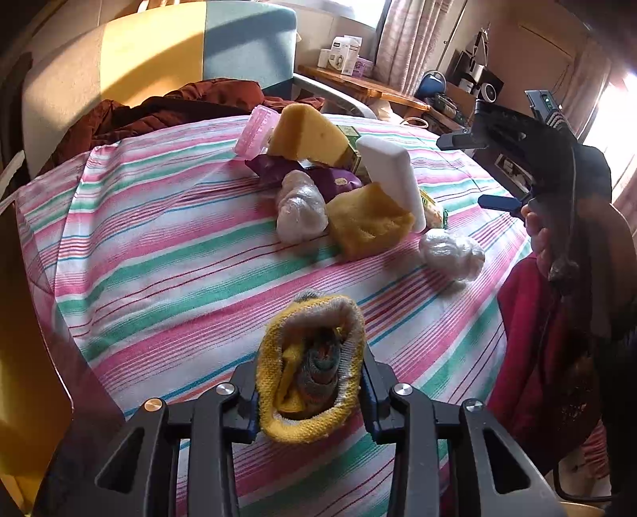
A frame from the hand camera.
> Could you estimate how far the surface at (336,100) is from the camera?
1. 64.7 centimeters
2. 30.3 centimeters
1.
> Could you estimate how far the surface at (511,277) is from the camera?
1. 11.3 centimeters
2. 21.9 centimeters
2.
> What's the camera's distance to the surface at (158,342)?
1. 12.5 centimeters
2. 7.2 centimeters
1.
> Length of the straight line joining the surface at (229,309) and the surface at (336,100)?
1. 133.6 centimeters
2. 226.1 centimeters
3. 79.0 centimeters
3.
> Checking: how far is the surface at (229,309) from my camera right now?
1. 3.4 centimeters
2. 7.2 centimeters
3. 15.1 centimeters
3.
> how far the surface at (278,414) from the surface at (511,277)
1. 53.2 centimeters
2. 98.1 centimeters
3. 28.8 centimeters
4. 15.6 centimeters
3.
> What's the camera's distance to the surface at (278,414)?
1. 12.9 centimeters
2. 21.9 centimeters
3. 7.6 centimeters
3.
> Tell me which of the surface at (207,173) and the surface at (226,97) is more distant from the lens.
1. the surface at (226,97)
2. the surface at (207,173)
1.
